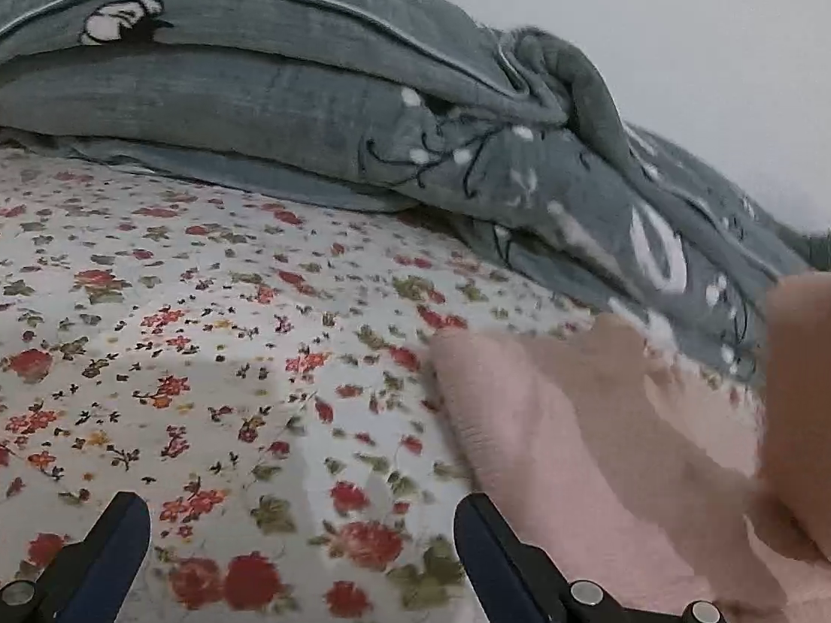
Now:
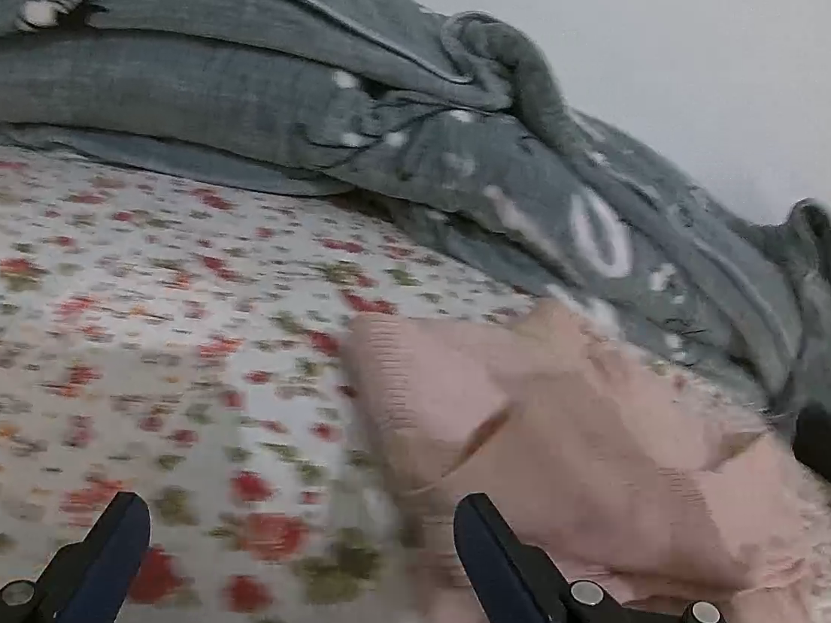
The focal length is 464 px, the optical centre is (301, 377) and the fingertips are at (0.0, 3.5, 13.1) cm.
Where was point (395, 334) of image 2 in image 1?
[469, 349]
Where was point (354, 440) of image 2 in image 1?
[438, 452]
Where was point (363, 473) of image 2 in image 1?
[448, 483]
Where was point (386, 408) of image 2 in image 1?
[467, 421]
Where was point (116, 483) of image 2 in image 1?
[211, 493]
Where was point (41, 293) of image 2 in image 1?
[124, 305]
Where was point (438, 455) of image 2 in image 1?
[515, 467]
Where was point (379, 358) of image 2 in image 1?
[456, 373]
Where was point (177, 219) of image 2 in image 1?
[251, 234]
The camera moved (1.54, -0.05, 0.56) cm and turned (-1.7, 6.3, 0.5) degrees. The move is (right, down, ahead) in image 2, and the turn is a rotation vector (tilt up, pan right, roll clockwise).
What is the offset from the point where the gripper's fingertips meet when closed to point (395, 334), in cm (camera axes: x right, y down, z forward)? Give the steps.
In image 1: (469, 349)
Lens distortion: too large to triangulate
Depth by eye ≈ 20.8 cm
Right of the camera = (x − centre x) × depth ÷ focal length = (395 − 301) × 20.8 ÷ 464 = 4.2 cm
Down from the camera = (y − centre y) × depth ÷ focal length = (334 − 377) × 20.8 ÷ 464 = -1.9 cm
Offset = (right, down, depth) − fingertips = (4.2, -1.9, 20.8) − (0.0, 3.5, 13.1) = (4.2, -5.4, 7.7) cm
Between the fingers? no
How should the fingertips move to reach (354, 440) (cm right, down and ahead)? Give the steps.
In image 1: (438, 452)
Lens distortion: too large to triangulate
Depth by eye ≈ 18.8 cm
Right of the camera = (x − centre x) × depth ÷ focal length = (354 − 301) × 18.8 ÷ 464 = 2.1 cm
Down from the camera = (y − centre y) × depth ÷ focal length = (440 − 377) × 18.8 ÷ 464 = 2.6 cm
Offset = (right, down, depth) − fingertips = (2.1, 2.6, 18.8) − (0.0, 3.5, 13.1) = (2.1, -0.9, 5.7) cm
Between the fingers? no
